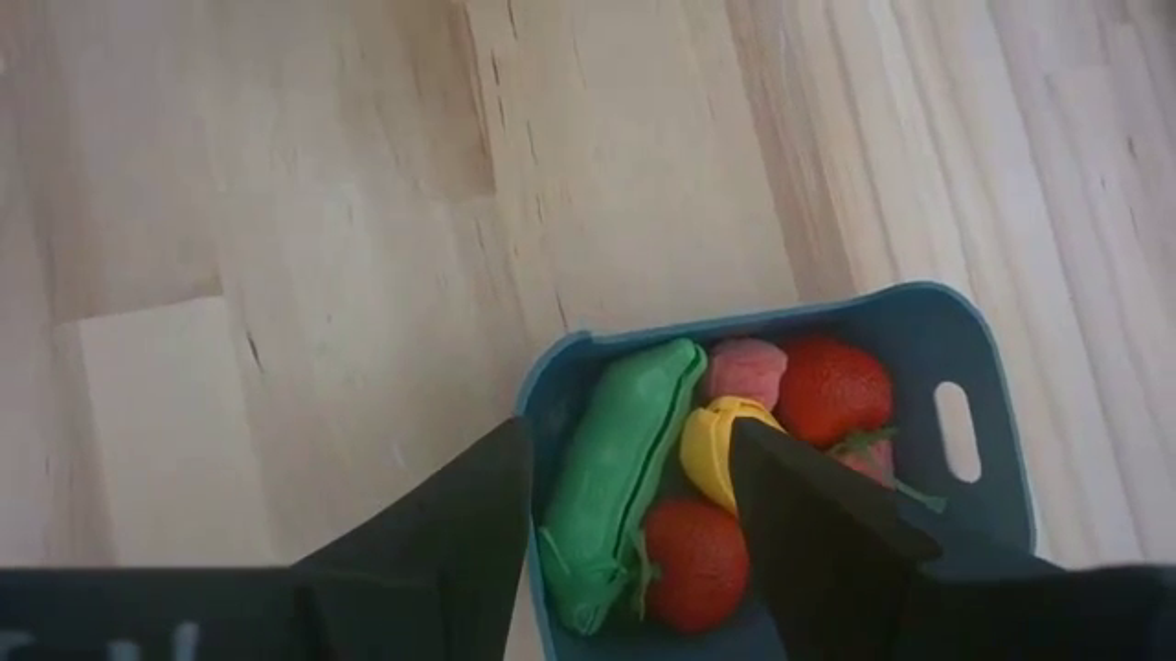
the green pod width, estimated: 0.029 meters
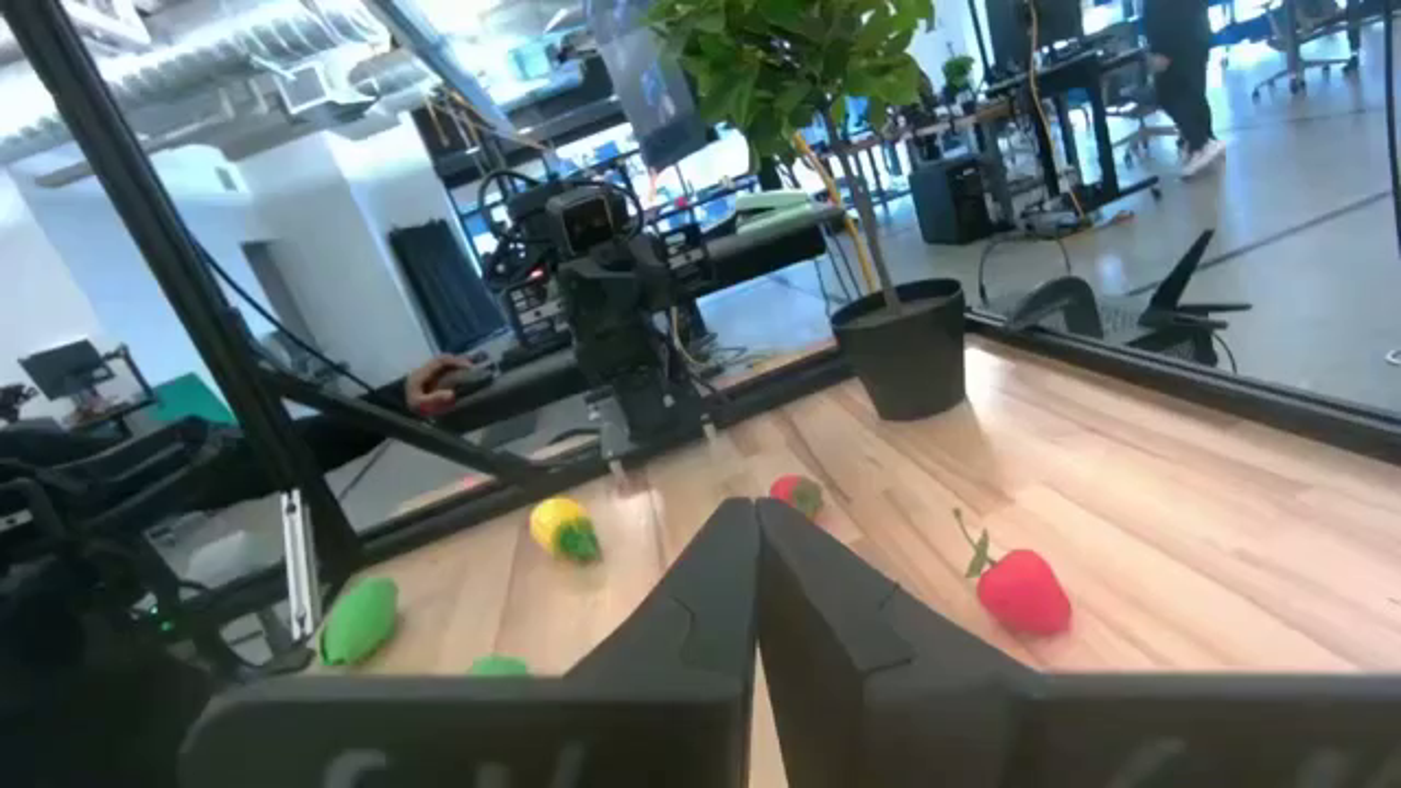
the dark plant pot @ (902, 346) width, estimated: 0.092 meters
